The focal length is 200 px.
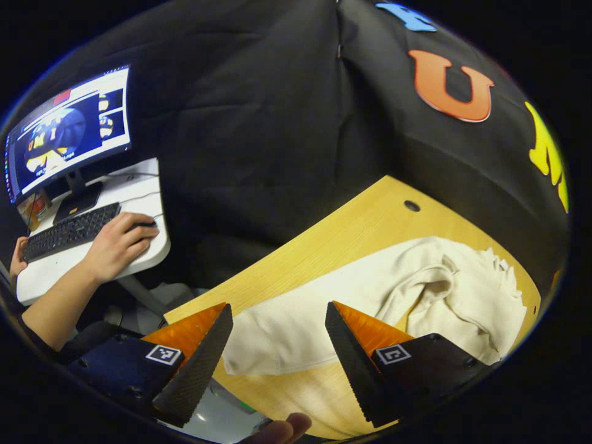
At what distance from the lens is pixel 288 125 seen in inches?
22.48

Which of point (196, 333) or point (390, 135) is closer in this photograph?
point (196, 333)

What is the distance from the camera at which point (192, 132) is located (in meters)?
0.46

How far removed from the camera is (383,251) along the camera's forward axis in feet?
1.10

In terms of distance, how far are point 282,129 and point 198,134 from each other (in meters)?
0.26

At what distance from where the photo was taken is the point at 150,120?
374mm

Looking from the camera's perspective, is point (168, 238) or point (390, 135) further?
point (390, 135)

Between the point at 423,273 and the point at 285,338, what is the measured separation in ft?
0.81

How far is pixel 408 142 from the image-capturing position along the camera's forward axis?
51.1 cm

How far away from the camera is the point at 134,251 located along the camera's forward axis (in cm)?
24.0

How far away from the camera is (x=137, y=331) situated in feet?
1.70

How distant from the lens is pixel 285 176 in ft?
2.29

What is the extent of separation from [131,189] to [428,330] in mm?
741

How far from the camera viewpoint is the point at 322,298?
10.32 inches

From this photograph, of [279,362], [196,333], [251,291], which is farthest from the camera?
[251,291]

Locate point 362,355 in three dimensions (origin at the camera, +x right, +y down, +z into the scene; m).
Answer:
(0.034, 0.073, 0.072)

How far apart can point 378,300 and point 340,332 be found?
18.8cm

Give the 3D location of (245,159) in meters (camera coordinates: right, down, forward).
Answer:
(-0.160, -0.231, 0.595)

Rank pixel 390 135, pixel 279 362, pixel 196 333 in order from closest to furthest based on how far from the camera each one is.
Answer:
pixel 196 333 → pixel 279 362 → pixel 390 135

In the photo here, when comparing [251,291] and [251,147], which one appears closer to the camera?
[251,291]

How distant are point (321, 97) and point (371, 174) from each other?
36.0 cm

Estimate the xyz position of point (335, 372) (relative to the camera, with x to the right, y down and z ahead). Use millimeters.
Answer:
(55, 216, 177)

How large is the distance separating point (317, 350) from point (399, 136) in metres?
0.67
